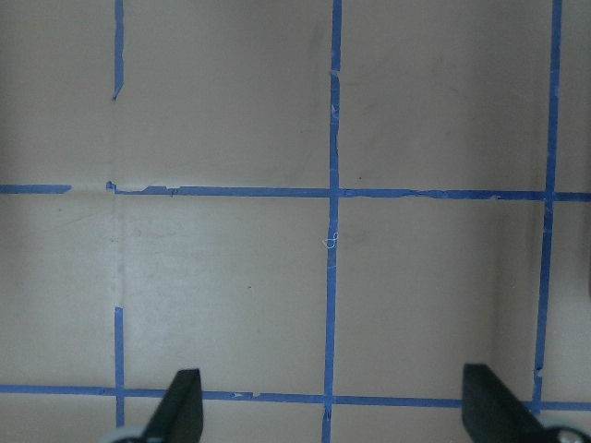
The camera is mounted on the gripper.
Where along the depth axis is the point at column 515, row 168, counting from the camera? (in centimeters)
48 cm.
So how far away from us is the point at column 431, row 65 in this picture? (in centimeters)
47 cm.
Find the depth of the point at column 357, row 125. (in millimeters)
479 mm.
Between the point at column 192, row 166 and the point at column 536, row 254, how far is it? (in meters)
0.40 m.
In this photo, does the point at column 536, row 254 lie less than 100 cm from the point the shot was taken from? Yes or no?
Yes.
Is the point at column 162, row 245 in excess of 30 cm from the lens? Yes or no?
Yes.
